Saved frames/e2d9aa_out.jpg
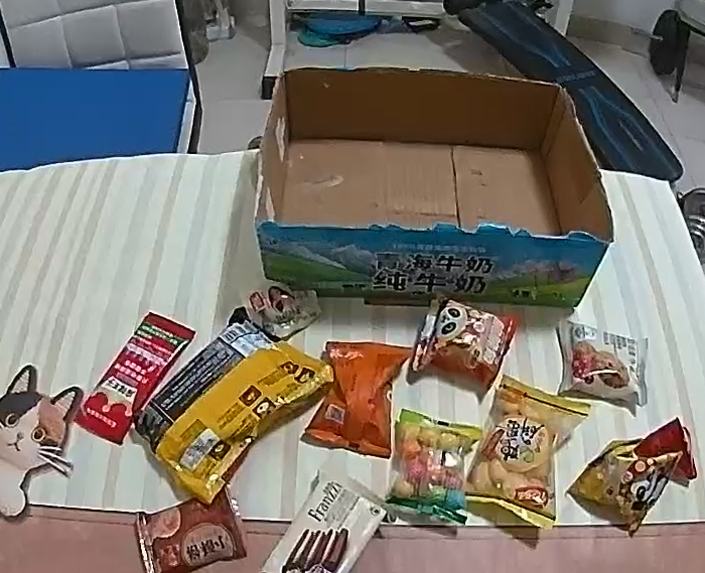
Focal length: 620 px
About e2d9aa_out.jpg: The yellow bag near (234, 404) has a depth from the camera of 498 mm.
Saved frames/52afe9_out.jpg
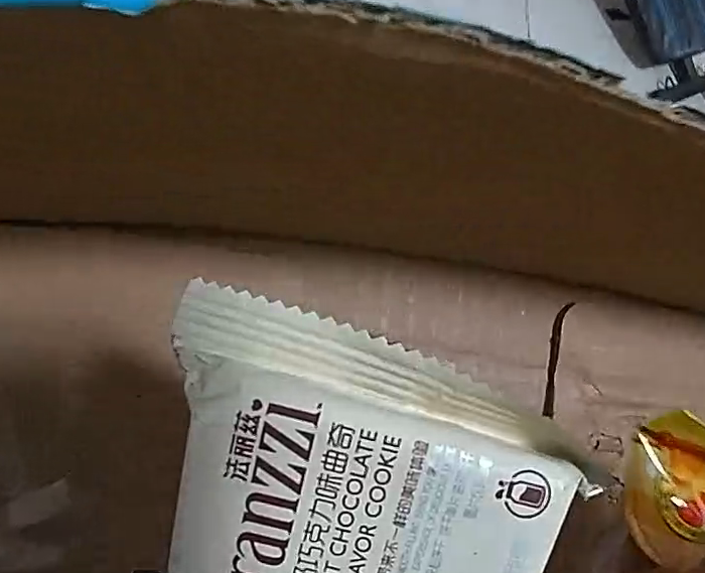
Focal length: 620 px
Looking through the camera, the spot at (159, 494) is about 164 mm away.
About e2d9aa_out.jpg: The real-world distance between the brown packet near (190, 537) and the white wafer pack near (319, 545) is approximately 105 mm.
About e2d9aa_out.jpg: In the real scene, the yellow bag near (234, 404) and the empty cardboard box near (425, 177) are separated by 344 mm, point to point.
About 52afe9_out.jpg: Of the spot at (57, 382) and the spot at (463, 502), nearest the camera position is the spot at (463, 502).
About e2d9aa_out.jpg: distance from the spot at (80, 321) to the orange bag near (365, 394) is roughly 292 mm
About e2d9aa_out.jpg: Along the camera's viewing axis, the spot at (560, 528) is 464 mm out.
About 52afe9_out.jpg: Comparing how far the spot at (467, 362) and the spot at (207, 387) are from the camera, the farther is the spot at (467, 362).
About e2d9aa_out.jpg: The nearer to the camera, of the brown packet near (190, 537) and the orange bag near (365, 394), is the brown packet.
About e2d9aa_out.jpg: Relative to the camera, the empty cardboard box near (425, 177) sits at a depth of 692 mm.
